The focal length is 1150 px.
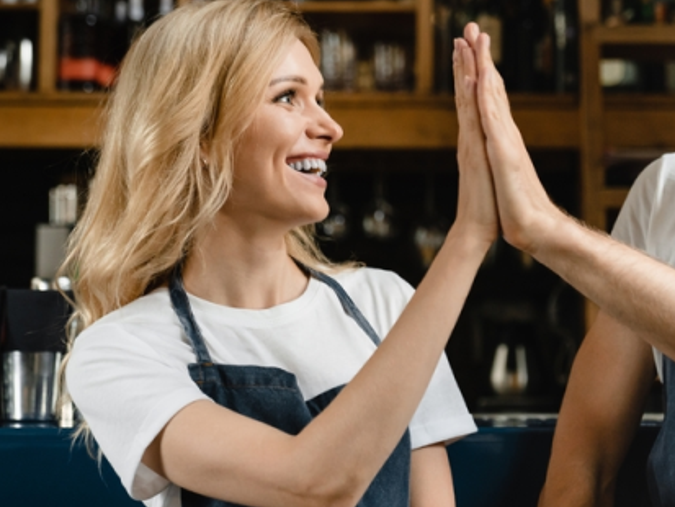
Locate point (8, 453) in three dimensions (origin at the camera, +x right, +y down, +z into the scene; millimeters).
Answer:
(-429, 262, 1560)

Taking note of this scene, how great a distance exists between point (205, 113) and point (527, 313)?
2.52 metres

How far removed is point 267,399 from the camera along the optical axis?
1.24 m

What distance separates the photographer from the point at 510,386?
3.59 m

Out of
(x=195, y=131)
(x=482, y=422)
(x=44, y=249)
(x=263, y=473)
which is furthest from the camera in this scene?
(x=44, y=249)

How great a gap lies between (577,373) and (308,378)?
12.8 inches

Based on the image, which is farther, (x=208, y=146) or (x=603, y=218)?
(x=603, y=218)

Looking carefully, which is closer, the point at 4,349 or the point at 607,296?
the point at 607,296

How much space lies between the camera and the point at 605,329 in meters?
1.34

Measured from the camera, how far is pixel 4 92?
3662 mm

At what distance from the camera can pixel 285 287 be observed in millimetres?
1376

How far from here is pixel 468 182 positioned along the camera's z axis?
4.04ft

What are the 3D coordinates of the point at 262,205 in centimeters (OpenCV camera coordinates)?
(-9, -6, 133)

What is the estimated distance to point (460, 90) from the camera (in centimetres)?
126

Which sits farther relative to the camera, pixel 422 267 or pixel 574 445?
pixel 422 267

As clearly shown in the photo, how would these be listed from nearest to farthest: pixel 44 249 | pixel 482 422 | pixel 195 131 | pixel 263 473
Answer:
1. pixel 263 473
2. pixel 195 131
3. pixel 482 422
4. pixel 44 249

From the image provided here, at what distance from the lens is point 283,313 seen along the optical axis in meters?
1.34

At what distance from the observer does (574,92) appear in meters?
3.52

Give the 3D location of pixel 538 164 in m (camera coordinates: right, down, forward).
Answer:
(0.67, -0.30, 3.77)

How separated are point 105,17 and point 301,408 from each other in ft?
9.13

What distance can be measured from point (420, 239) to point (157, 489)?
2.54 metres

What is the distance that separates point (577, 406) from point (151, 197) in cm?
56

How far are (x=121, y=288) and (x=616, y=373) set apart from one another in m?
0.59
